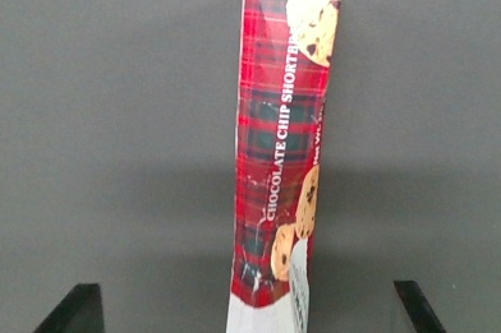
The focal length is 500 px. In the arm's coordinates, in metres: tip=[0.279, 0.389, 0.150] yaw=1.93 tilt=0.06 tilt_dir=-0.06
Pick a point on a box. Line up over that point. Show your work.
Box: pixel (283, 157)
Where the gripper would land: (256, 205)
Gap right in the image ≈ 0.013 m
Gap up in the image ≈ 0.023 m
Image right, in the arm's axes = (cos(yaw), sin(yaw)) = (cos(1.93), sin(1.93)) = (-0.352, 0.936)
Image up, in the arm's axes = (-sin(yaw), cos(yaw)) = (-0.936, -0.352)
Move = gap right * image right + gap up * image up = 0.013 * (-0.352, 0.936) + 0.023 * (-0.936, -0.352) = (-0.026, 0.004) m
New position = tip + move = (0.279, 0.389) + (-0.026, 0.004) = (0.253, 0.393) m
Length of the move = sqrt((-0.026)^2 + 0.004^2) = 0.026 m
Lined up already (within 0.02 m)? 0.026 >= 0.02, so no
